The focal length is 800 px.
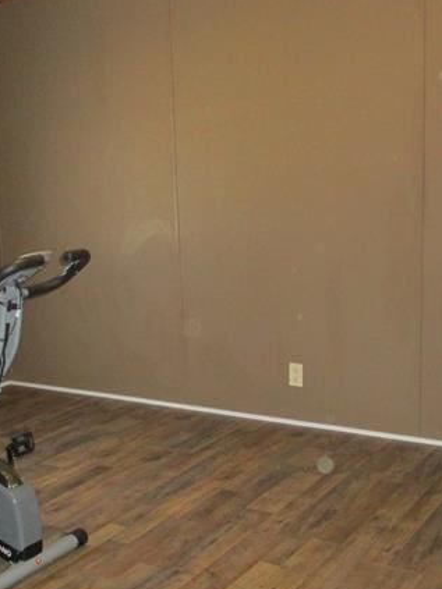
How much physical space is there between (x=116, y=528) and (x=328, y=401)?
1.53 meters

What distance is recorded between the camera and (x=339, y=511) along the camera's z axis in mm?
3309

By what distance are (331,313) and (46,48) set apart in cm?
247

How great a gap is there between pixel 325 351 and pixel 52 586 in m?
2.04

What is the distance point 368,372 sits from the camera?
4.15 metres

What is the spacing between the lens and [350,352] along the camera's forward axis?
13.7 ft

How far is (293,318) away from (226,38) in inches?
60.0

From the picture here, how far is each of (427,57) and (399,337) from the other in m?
1.31

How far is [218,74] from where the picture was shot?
4403 millimetres

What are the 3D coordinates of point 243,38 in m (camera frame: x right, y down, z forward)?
(0.11, -1.33, 4.30)

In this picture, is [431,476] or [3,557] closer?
[3,557]

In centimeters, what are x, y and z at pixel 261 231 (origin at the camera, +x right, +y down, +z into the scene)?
(21, -33, 438)

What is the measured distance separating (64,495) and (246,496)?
82cm

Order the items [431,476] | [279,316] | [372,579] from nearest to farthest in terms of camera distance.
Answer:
[372,579] < [431,476] < [279,316]

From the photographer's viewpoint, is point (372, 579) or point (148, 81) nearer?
point (372, 579)

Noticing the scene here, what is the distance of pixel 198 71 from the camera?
4465 mm

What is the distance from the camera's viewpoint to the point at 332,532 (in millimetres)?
3114

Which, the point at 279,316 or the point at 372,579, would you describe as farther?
the point at 279,316

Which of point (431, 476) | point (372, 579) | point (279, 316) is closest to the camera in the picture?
point (372, 579)

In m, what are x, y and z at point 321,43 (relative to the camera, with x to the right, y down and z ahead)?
(0.49, -1.23, 4.08)

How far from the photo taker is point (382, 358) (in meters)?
4.10

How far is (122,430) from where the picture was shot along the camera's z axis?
4.45 meters

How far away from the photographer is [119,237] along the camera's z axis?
492 centimetres
